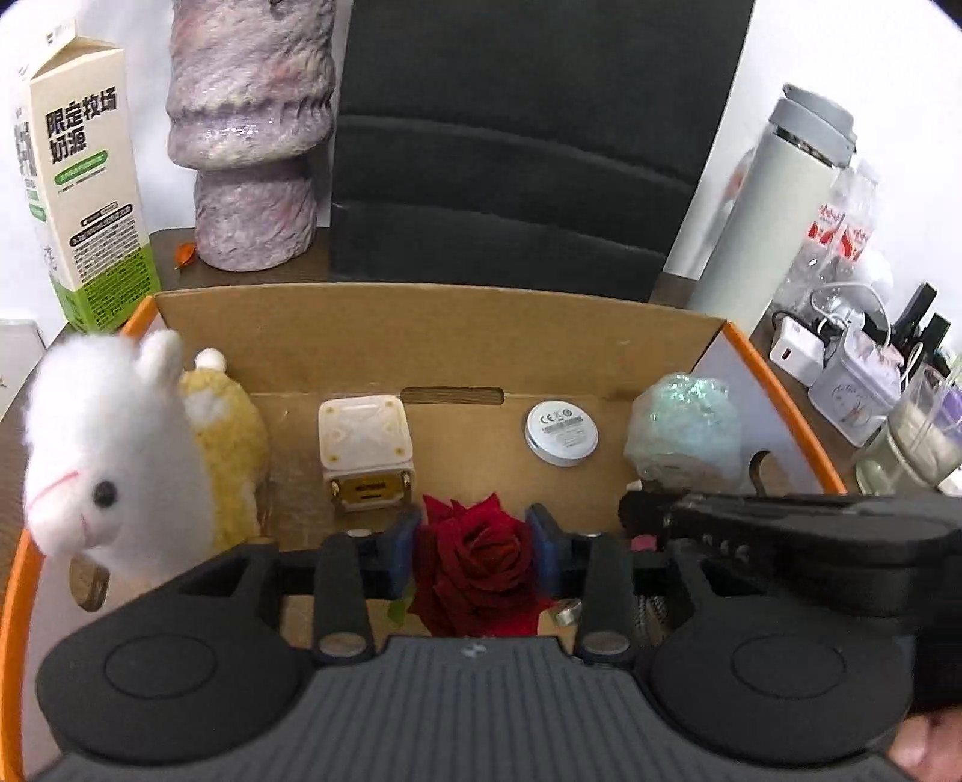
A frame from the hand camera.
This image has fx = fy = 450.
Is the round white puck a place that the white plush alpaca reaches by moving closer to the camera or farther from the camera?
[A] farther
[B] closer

A

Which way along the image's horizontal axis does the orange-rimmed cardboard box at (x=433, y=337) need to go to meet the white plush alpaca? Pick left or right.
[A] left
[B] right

A

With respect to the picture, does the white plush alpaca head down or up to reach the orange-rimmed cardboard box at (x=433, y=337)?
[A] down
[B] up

B

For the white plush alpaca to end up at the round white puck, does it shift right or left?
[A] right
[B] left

A

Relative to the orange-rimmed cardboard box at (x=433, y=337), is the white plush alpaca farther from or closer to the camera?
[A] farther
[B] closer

B

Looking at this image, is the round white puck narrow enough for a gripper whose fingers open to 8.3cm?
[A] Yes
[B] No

A

